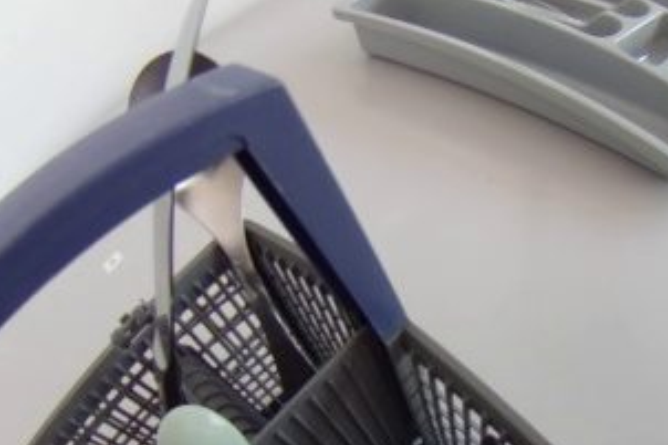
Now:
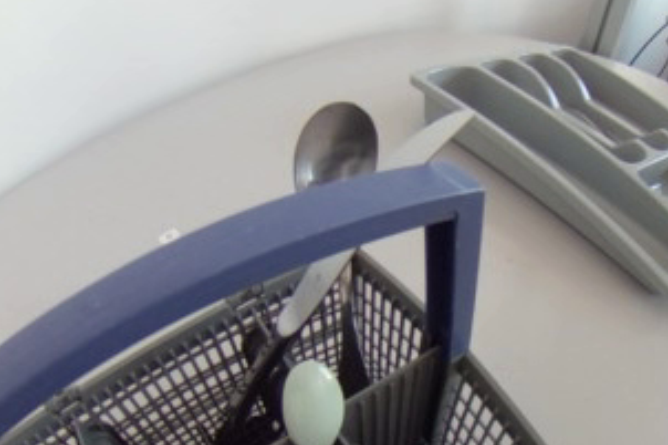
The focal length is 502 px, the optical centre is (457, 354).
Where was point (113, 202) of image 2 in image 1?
hidden
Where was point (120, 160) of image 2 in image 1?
hidden
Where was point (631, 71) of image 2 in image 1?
out of view
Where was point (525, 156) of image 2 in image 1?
[481, 57]
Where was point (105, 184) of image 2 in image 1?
hidden
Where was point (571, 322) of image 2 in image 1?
[582, 234]
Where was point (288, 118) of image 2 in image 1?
hidden
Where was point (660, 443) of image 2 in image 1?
out of view
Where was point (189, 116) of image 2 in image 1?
hidden
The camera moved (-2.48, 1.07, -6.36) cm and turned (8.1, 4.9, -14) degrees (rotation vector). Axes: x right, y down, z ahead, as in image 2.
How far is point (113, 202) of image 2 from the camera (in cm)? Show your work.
Match in image 1: hidden, so can't triangulate
Estimated depth ≈ 40.2 cm
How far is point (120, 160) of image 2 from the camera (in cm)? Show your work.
Match in image 1: hidden, so can't triangulate
Estimated depth ≈ 44.0 cm
